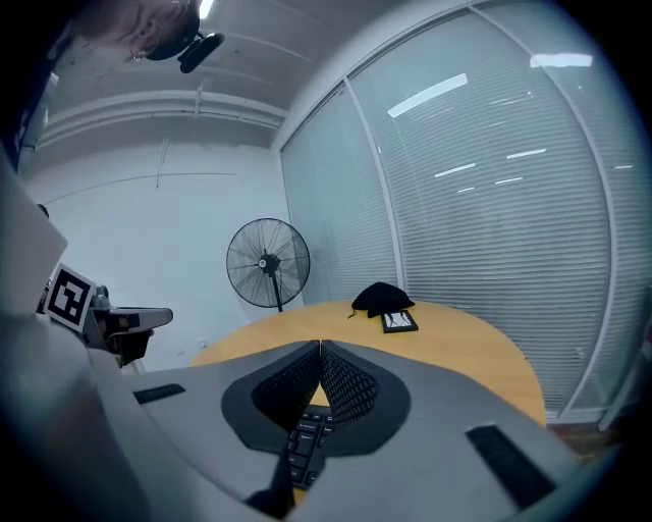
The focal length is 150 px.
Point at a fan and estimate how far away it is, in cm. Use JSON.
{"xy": [268, 258], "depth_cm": 126.8}
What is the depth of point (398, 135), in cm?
66.0
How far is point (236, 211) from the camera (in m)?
1.45
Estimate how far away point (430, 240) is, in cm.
66.8
